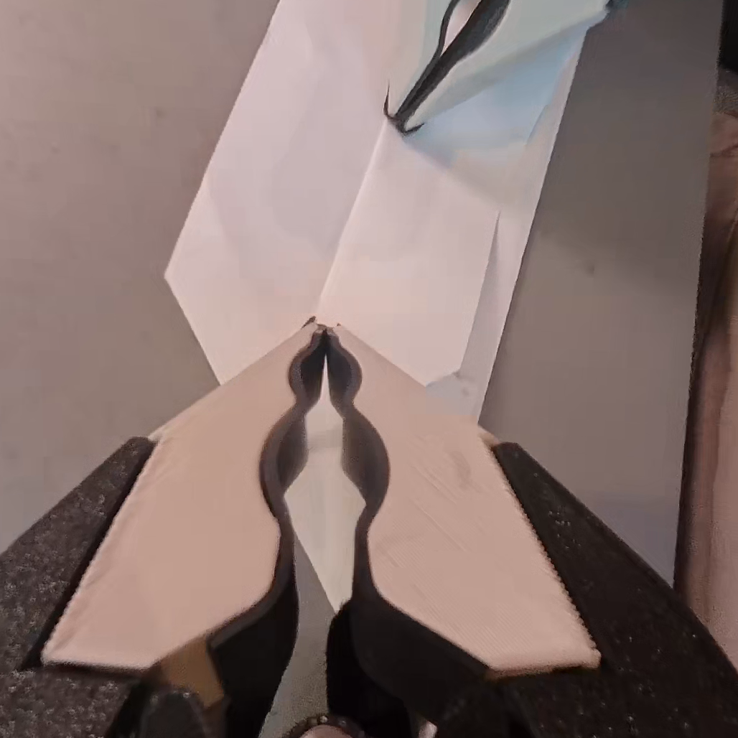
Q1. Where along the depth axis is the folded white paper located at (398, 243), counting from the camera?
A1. 19.5 cm

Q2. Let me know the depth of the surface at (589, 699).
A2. 6.1 cm

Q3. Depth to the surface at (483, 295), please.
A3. 20.2 cm

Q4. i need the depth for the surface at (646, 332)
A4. 22.2 cm

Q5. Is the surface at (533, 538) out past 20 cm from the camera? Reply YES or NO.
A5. NO

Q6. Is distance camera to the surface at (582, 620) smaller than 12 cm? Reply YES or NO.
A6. YES

